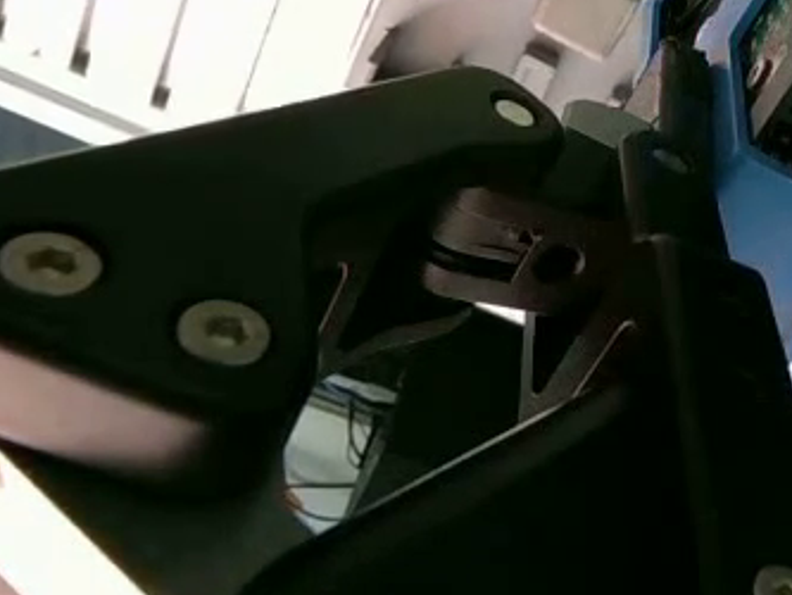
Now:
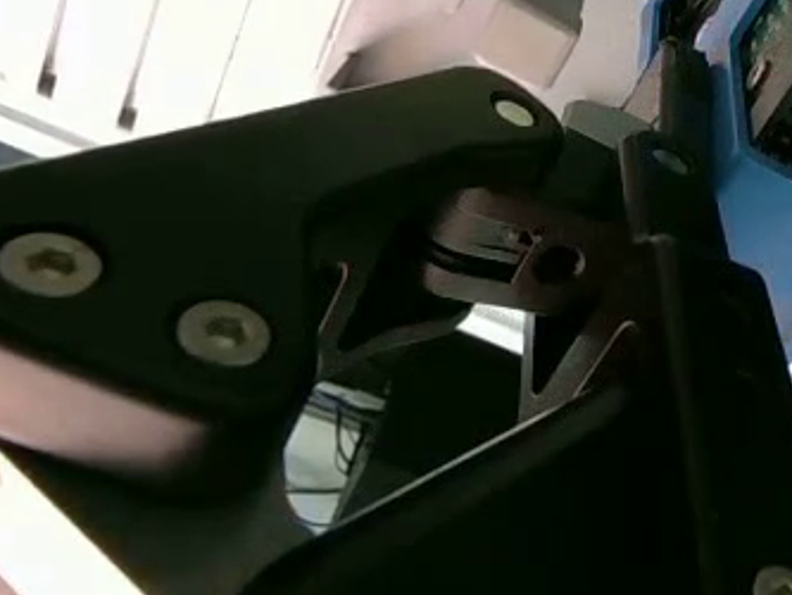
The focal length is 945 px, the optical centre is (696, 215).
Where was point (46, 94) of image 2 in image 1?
[79, 71]
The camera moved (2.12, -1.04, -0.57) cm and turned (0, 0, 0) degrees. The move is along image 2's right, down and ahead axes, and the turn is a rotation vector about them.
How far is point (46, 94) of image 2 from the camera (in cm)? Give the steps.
In image 1: (79, 71)
Lens distortion: too large to triangulate
Depth: about 47.6 cm
